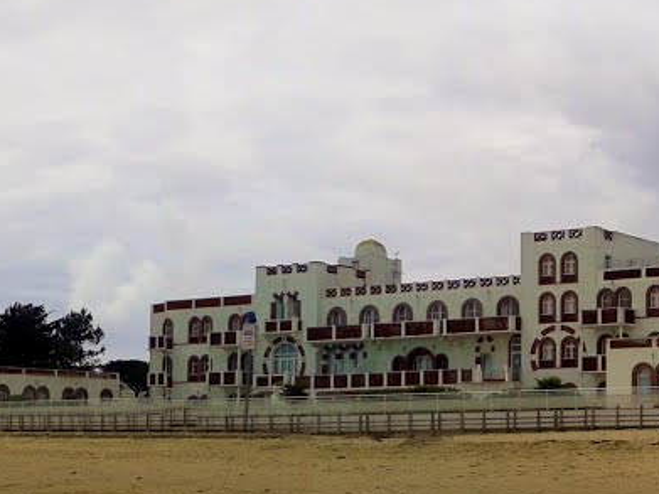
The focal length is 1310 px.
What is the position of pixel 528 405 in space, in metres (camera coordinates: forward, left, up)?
(48.65, -7.38, -5.89)

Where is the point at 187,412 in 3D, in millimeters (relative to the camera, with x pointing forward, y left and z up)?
(51710, 5598, -6539)

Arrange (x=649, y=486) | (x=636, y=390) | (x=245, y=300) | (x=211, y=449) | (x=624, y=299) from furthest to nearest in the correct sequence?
(x=245, y=300) → (x=624, y=299) → (x=636, y=390) → (x=211, y=449) → (x=649, y=486)

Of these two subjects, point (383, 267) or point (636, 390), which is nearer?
point (636, 390)

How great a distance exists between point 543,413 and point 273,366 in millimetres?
31527

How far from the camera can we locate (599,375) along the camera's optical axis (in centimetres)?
6286

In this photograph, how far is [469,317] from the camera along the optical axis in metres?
68.1

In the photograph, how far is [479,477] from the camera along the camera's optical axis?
21.5 m

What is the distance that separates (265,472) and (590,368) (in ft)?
133

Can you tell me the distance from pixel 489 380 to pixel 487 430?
25.7 m

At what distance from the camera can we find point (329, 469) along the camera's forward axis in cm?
2538

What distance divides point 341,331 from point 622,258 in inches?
610

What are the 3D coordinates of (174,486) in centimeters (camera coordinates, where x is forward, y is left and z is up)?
(2209, 262, -405)

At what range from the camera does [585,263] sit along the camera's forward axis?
65.1 metres

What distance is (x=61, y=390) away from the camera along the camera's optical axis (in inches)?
2933

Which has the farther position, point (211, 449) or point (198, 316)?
point (198, 316)

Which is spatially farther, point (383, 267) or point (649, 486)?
point (383, 267)

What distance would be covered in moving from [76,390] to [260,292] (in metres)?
12.1

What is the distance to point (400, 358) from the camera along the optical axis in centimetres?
7011

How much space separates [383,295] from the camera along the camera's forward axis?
7279cm

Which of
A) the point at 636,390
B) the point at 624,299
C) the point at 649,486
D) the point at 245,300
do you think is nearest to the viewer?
the point at 649,486

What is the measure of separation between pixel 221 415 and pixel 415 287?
2335 cm

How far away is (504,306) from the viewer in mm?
67823
